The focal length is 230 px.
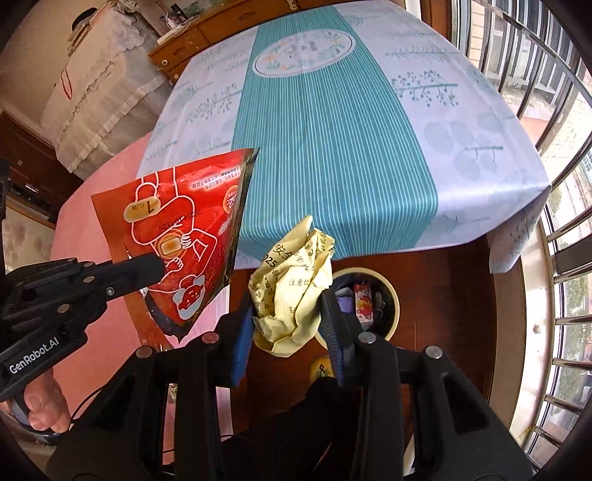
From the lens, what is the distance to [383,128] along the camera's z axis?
21.3 centimetres

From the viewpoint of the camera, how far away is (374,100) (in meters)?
0.23

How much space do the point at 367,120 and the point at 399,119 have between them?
0.04m

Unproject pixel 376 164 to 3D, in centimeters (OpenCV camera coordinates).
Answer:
(8.6, -6.7, 20.4)

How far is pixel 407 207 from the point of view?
0.18 meters

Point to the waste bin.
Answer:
(394, 296)

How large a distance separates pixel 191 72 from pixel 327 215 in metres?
0.59

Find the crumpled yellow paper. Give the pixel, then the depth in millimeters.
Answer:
[292,292], 105 millimeters

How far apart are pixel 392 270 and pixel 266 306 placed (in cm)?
76.1

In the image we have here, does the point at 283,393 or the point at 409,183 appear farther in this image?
the point at 283,393

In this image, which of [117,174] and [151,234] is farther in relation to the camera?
[117,174]

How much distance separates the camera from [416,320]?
67.0cm

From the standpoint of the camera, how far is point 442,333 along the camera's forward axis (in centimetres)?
61.7

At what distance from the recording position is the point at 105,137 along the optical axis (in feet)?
3.83

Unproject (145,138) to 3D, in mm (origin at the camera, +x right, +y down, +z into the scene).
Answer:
(-547, -366, 704)

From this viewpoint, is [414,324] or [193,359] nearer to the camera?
[193,359]

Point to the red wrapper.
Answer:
(184, 229)

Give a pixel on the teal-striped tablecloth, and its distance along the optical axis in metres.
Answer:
[326,122], 0.241 metres

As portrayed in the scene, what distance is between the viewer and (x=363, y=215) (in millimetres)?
195

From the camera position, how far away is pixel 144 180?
0.10 meters

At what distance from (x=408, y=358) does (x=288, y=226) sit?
16.5 cm
